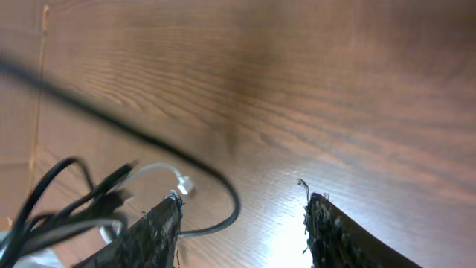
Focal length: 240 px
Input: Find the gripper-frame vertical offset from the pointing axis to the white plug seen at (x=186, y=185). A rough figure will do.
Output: Move 0.15 meters down.
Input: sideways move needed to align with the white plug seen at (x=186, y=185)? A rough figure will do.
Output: My estimate is 0.07 meters to the left.
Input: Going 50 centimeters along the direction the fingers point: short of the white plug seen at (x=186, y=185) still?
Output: no
